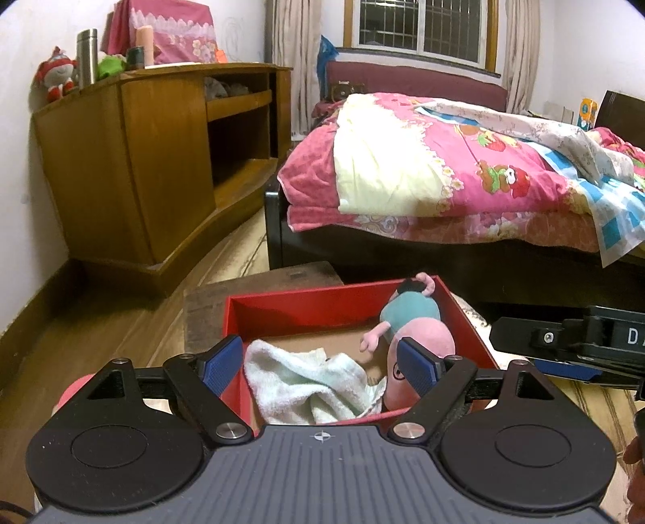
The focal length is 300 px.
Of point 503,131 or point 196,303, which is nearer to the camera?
point 196,303

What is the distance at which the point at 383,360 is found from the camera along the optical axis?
0.361 meters

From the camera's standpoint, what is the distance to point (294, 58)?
6.960ft

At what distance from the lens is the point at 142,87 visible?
0.497 metres

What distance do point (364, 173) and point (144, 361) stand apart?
2.124 feet

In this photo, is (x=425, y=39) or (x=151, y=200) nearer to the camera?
(x=151, y=200)

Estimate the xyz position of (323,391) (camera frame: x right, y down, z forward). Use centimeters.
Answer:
(0.2, 11.7, 27.8)

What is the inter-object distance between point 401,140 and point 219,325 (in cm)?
43.1

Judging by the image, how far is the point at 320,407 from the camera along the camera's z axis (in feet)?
0.927

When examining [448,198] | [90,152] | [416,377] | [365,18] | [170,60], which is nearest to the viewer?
[416,377]

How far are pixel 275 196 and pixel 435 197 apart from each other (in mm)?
263

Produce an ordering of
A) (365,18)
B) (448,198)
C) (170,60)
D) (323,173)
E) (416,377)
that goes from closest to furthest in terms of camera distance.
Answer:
1. (416,377)
2. (448,198)
3. (323,173)
4. (170,60)
5. (365,18)

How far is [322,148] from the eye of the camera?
0.507 meters

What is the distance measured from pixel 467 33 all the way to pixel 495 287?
300.6cm

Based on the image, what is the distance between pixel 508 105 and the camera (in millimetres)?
2125

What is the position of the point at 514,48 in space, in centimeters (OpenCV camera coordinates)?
(182.6, -211.0, 178.9)

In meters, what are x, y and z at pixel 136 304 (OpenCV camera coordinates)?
(-0.556, 0.098, 0.779)

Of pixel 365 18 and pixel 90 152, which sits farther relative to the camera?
pixel 365 18

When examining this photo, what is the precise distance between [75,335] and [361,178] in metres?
0.883

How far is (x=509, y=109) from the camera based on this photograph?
214.3cm

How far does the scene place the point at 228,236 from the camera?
43.04 inches

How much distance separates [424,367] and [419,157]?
430 mm

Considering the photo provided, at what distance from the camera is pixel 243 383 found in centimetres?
32.6
